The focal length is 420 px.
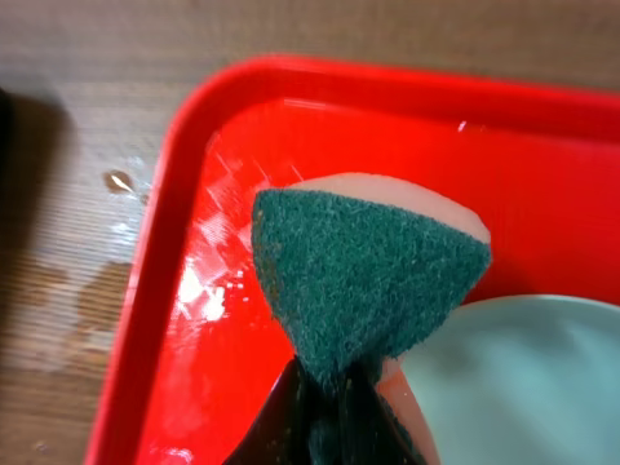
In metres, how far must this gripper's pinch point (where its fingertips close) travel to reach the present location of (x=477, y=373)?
0.096

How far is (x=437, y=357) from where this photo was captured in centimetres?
16.5

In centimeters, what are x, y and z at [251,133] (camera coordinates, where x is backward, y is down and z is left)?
(-19.8, -4.6, 2.7)

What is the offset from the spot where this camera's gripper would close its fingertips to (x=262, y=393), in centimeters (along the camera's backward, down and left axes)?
(-8.1, 3.4, 2.3)

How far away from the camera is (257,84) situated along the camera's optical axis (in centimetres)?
19.3

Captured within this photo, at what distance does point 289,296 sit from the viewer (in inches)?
3.34

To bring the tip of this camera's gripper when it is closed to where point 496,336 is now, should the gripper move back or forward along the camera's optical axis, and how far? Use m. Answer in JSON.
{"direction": "forward", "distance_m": 0.068}

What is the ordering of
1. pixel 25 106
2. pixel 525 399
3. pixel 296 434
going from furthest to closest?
pixel 25 106, pixel 525 399, pixel 296 434

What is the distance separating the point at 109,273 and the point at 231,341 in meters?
0.067

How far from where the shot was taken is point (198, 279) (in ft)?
0.620

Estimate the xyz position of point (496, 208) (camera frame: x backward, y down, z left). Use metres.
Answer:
(-0.177, -0.010, -0.080)

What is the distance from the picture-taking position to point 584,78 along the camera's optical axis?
0.609 feet

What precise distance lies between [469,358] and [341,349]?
105mm

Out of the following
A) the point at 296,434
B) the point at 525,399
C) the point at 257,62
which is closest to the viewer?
the point at 296,434

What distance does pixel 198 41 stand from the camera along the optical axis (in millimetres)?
214

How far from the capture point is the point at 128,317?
6.87 inches

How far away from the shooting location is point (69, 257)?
0.201 meters

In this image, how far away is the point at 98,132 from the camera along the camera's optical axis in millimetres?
211

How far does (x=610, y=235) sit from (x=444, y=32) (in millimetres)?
118

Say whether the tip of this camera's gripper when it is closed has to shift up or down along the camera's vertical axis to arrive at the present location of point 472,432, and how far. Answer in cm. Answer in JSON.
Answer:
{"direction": "down", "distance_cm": 4.4}

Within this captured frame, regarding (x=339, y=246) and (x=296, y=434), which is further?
(x=339, y=246)

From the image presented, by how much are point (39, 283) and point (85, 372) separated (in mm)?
48

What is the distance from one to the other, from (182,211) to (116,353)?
0.065 metres

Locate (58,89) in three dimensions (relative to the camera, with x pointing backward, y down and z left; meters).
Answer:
(-0.218, -0.073, 0.129)

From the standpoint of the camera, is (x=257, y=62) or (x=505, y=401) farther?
(x=257, y=62)

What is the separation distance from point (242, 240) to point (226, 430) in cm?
8.0

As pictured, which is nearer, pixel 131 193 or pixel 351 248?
pixel 351 248
